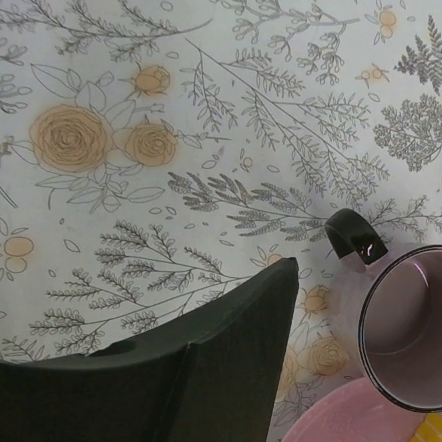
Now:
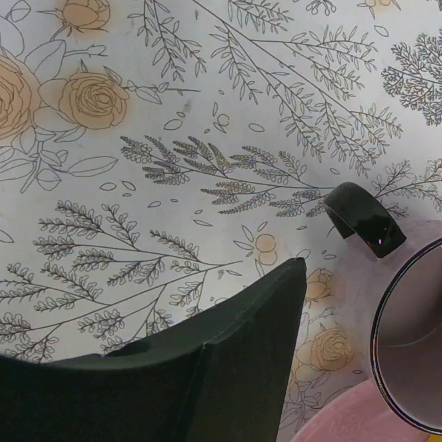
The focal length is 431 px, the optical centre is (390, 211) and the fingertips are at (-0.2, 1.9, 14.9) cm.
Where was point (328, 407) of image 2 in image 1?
[322, 401]
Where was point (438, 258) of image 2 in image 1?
[417, 278]
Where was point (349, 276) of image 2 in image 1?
[342, 291]
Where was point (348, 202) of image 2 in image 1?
[344, 221]
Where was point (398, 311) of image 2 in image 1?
[385, 324]
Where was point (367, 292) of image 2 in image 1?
[355, 301]
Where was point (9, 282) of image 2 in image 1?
[72, 284]
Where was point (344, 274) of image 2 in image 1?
[339, 290]
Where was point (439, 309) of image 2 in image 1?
[419, 324]
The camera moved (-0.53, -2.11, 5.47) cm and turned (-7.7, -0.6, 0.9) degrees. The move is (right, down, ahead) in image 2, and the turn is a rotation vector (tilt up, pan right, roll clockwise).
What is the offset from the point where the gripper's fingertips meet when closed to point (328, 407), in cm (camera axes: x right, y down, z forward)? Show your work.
Match in image 1: (322, 401)
Lens distortion: small
With the camera's turn undone = (322, 401) rotated by (7.7, 0.6, -0.9) degrees = (332, 336)
Shift in y = 336 - 407 = -71 px
Pixels from centre = 336 - 211 = 125 px
Depth = (focal length · move down - pixels from centre · move ahead) / shift = (431 · (-2.11) - 125 · 5.47) / (-71) = (-909.41 - 683.75) / (-71) = -1593.16 / (-71) = 22.4 cm
Right of the camera = (x - centre x) · depth / focal length = (328 - 390) · 22.4 / 431 = -3.2 cm
Down from the camera = (y - centre y) · depth / focal length = (407 - 211) · 22.4 / 431 = 10.2 cm
Offset = (right, down, depth) - fingertips = (-3.2, 10.2, 22.4) - (-0.2, 1.9, 14.9) = (-3.0, 8.3, 7.5) cm
Would the fingertips close on that exact spot? no
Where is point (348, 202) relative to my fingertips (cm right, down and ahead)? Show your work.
Match in image 1: (344, 221)
Lens distortion: small
With the camera's turn undone = (344, 221) rotated by (7.7, 0.6, -0.9) degrees = (348, 164)
Shift in y = 164 - 202 = -38 px
Pixels from centre = 164 - 211 = -47 px
Depth = (focal length · move down - pixels from centre · move ahead) / shift = (431 · (-2.11) - (-47) · 5.47) / (-38) = (-909.41 - (-257.09)) / (-38) = -652.32 / (-38) = 17.2 cm
Right of the camera = (x - centre x) · depth / focal length = (348 - 390) · 17.2 / 431 = -1.7 cm
Down from the camera = (y - centre y) · depth / focal length = (202 - 211) · 17.2 / 431 = -0.4 cm
Offset = (right, down, depth) - fingertips = (-1.7, -0.4, 17.2) - (-0.2, 1.9, 14.9) = (-1.5, -2.3, 2.3) cm
Would the fingertips close on that exact spot? no
